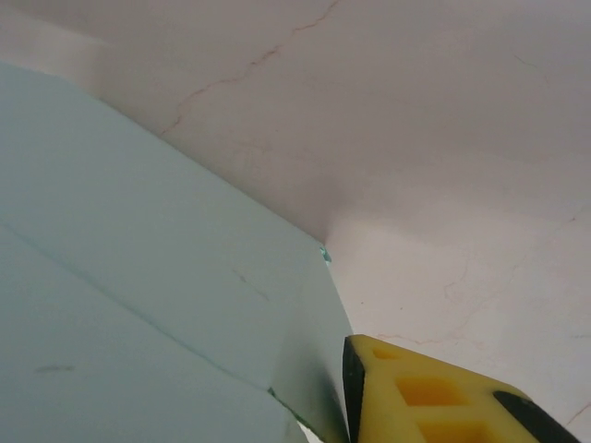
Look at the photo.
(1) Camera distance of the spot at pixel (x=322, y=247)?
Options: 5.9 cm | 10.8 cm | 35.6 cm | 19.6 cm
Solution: 19.6 cm
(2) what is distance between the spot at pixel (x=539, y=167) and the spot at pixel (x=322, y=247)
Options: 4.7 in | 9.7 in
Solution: 4.7 in
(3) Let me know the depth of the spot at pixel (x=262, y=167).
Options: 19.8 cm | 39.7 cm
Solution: 19.8 cm
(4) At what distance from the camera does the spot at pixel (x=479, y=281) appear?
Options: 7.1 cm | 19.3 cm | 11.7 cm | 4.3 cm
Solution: 19.3 cm
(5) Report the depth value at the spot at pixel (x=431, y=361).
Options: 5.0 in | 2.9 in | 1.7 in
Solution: 2.9 in
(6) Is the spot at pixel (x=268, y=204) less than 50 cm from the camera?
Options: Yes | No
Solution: Yes
